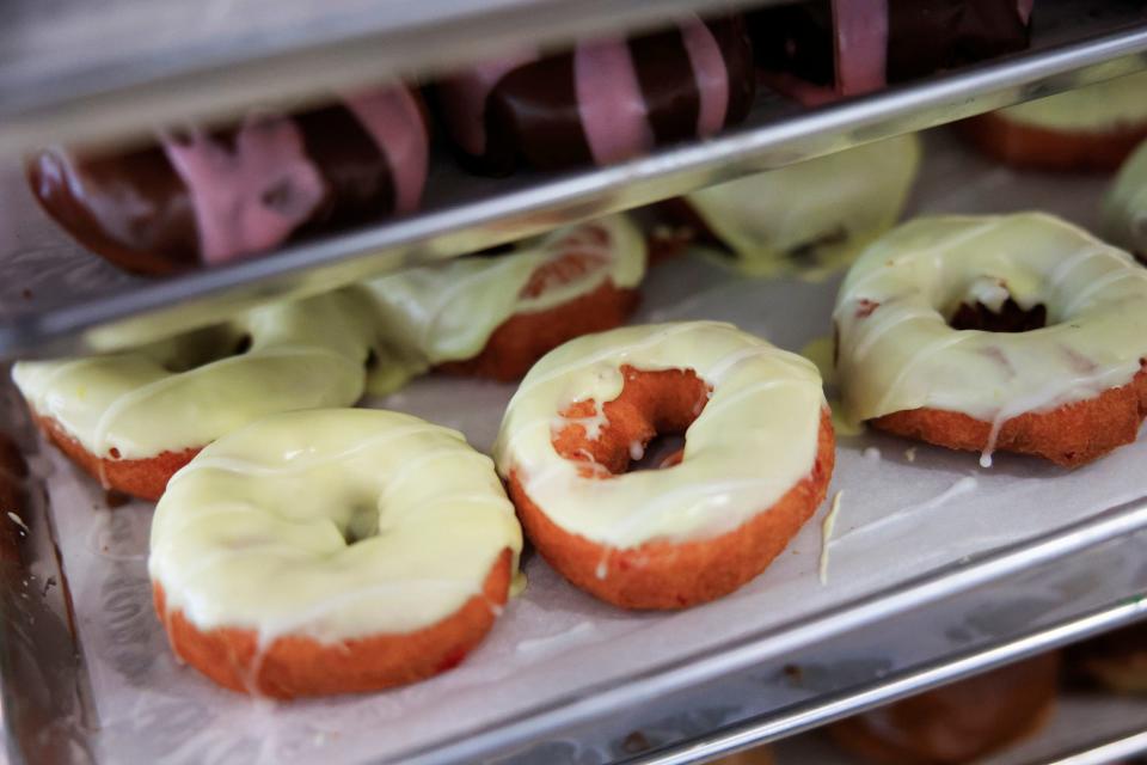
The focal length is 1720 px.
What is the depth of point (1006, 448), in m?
0.480
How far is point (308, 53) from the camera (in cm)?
34.4
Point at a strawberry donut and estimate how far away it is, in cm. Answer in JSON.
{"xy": [331, 552], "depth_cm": 44.7}
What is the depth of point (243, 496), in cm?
45.0
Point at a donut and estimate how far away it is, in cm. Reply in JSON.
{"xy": [239, 183], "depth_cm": 39.8}
